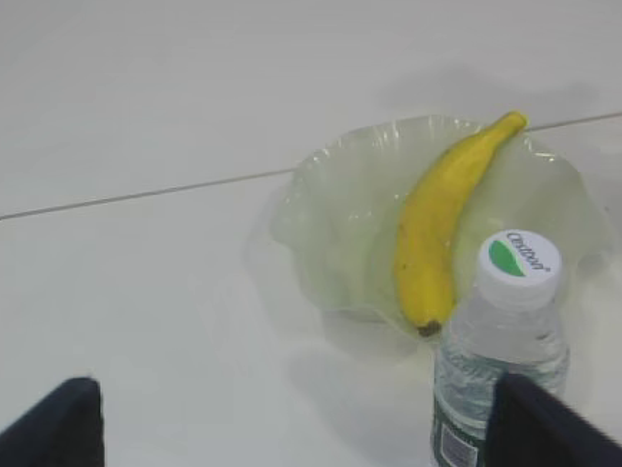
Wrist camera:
* **the surface at x=27, y=262 depth:** 56 cm
* **range the surface at x=262, y=88 to the surface at x=271, y=378:** 35 cm
* **the surface at x=32, y=261 z-depth:** 56 cm
* **depth difference (the surface at x=262, y=88 farther than the surface at x=414, y=460):** 30 cm
* **the surface at x=552, y=411 z-depth:** 10 cm
